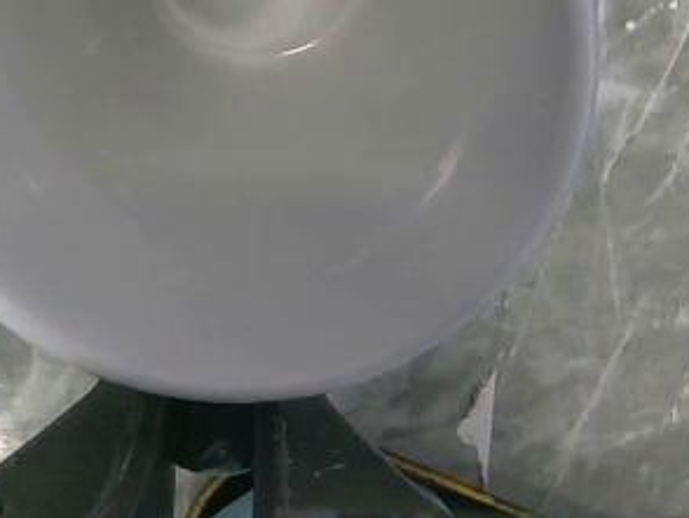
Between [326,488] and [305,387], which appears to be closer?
[326,488]

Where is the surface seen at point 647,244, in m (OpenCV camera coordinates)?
(0.082, -0.004, 0.256)

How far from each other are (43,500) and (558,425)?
0.204 m

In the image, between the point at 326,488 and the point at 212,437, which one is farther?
the point at 212,437

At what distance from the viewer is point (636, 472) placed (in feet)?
0.880

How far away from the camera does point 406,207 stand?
11.4cm

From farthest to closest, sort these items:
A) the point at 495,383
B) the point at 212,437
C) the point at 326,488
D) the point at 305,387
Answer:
1. the point at 495,383
2. the point at 212,437
3. the point at 305,387
4. the point at 326,488

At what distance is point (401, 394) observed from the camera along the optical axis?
0.811 feet

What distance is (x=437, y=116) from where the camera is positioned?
116mm

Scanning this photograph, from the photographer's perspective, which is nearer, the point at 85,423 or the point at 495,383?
the point at 85,423

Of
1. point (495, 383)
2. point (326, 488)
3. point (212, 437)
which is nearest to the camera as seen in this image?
point (326, 488)

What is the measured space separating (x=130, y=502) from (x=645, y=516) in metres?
0.226

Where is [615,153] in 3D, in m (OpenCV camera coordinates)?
(0.071, -0.028, 0.248)

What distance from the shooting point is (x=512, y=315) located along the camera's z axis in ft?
0.820

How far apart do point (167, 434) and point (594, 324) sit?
176 millimetres

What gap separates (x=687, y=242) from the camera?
258mm

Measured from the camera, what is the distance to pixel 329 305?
110mm

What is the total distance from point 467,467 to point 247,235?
155 mm

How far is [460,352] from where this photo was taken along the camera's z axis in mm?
249

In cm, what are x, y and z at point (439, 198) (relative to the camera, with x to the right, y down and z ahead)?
(1.1, -0.7, 11.1)

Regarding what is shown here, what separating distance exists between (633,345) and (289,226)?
0.166 metres

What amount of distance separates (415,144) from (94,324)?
4.6 centimetres

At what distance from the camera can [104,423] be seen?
0.097 meters
